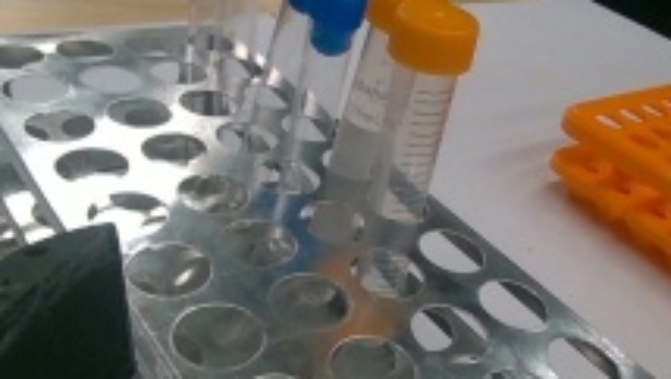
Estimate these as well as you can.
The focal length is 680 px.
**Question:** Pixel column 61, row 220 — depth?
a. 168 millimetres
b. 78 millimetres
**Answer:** a. 168 millimetres

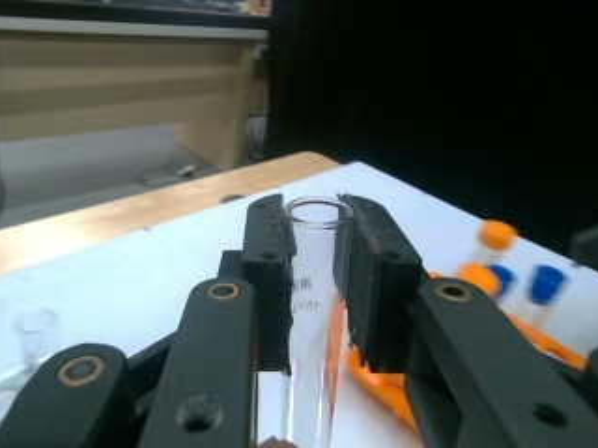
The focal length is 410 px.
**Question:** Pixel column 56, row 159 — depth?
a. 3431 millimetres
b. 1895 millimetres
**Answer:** b. 1895 millimetres

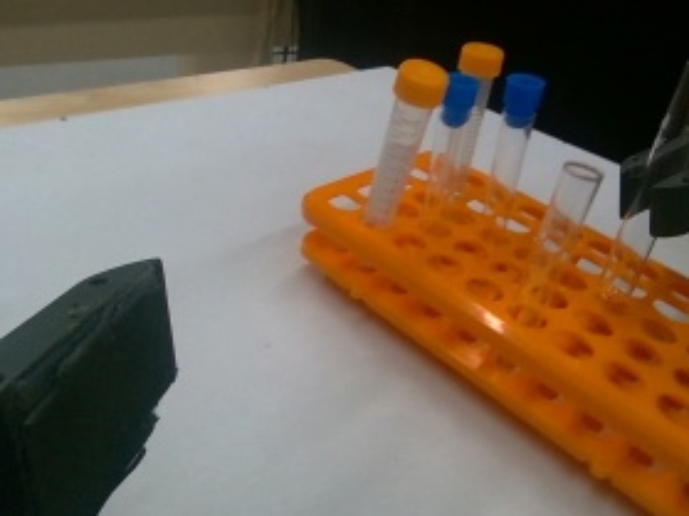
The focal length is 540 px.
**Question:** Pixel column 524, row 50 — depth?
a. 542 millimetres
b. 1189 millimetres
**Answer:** b. 1189 millimetres

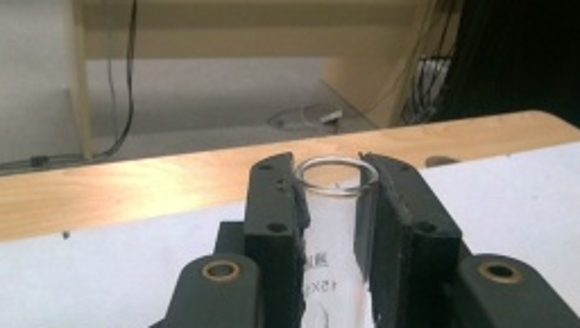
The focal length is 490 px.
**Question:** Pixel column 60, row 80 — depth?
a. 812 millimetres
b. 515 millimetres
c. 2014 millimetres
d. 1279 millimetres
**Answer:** c. 2014 millimetres

